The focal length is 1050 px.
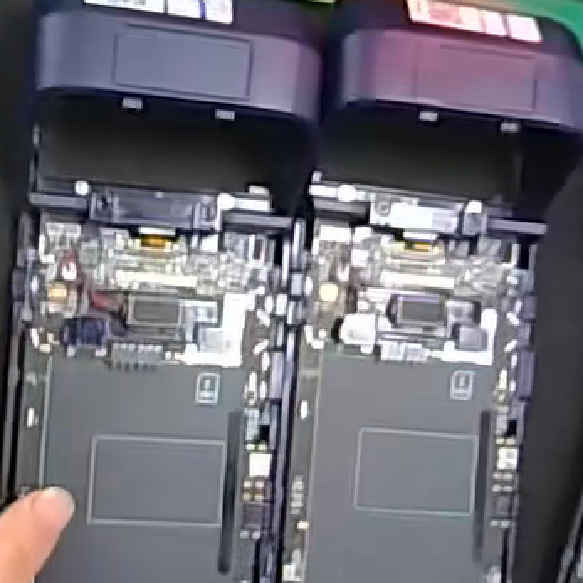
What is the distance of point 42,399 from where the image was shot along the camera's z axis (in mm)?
305

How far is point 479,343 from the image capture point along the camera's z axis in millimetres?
332

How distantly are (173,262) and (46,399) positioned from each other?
55mm

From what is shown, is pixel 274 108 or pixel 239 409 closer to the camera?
pixel 274 108

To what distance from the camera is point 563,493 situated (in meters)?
0.352

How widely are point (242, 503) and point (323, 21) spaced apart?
5.73 inches

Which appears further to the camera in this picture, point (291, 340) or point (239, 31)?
point (291, 340)

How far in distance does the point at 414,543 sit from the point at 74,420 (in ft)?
0.367

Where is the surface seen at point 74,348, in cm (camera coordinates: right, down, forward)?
(-6.3, 1.7, 30.7)

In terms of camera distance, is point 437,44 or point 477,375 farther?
point 477,375

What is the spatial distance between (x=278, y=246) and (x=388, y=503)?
0.087 m

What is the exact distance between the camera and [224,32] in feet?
0.933

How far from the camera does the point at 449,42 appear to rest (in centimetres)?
30.0

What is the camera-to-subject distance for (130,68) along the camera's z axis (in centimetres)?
28.0

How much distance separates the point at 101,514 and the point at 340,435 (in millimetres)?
76

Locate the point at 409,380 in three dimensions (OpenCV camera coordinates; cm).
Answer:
(3.7, 2.8, 32.8)

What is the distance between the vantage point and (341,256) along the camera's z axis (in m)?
0.325

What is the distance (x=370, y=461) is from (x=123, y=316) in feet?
0.290

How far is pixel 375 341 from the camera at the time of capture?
1.066 feet

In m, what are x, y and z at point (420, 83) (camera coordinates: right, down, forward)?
(0.036, -0.058, 0.295)

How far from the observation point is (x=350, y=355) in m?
0.325
